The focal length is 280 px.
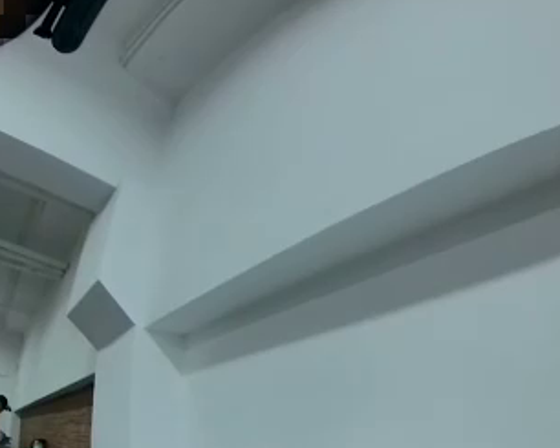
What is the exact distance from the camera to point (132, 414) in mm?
627

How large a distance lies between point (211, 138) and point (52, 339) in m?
2.43

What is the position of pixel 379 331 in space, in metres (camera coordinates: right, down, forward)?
(0.214, 0.216, 0.534)

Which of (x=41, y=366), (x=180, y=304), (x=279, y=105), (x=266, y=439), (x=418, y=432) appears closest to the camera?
(x=418, y=432)

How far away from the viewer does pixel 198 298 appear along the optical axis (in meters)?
0.72

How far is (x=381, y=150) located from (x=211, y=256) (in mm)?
494

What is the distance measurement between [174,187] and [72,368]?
133.3 cm

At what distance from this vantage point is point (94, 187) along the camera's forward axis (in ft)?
3.80

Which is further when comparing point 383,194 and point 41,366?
point 41,366

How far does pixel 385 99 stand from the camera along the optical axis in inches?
25.40

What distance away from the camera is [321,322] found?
626 millimetres

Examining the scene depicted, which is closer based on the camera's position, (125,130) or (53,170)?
(53,170)

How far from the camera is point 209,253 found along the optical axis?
2.507 ft

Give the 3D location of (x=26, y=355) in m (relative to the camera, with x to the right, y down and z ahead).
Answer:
(-3.957, 1.727, 2.968)

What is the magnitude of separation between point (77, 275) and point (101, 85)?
1.11 meters

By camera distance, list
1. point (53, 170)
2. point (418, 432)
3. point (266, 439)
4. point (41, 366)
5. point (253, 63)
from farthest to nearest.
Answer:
point (41, 366)
point (253, 63)
point (53, 170)
point (266, 439)
point (418, 432)

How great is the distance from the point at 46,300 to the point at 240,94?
3639 mm

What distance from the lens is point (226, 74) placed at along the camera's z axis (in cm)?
152.2

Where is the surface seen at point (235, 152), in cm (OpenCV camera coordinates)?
(-14.7, -24.3, 96.0)

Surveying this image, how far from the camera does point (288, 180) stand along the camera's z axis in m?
0.70

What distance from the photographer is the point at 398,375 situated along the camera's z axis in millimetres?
463

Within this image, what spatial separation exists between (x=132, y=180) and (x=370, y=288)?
1.08 metres
